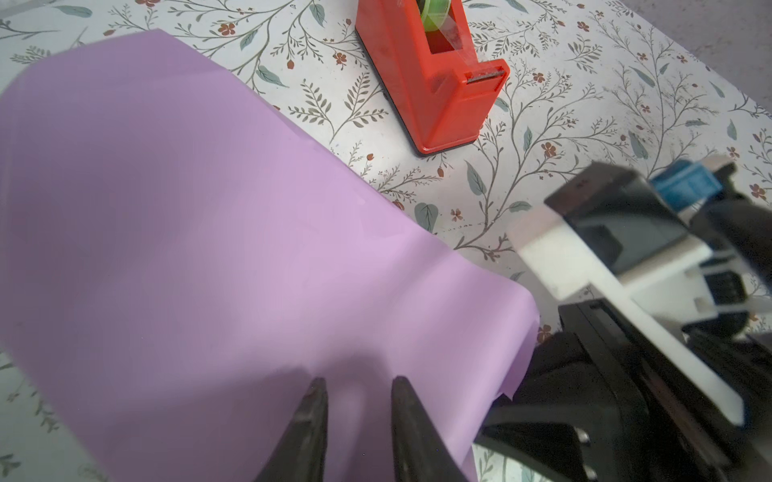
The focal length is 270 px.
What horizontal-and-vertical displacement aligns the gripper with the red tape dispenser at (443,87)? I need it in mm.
53 millimetres right; 91 millimetres up
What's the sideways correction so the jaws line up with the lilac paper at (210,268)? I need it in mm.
60 millimetres left
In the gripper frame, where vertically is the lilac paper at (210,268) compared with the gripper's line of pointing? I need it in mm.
32 millimetres up
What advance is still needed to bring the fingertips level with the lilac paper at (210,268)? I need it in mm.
25 millimetres
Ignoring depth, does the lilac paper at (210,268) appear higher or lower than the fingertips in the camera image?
higher
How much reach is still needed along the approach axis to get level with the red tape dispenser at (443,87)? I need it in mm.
150 millimetres
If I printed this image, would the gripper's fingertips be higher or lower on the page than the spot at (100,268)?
lower
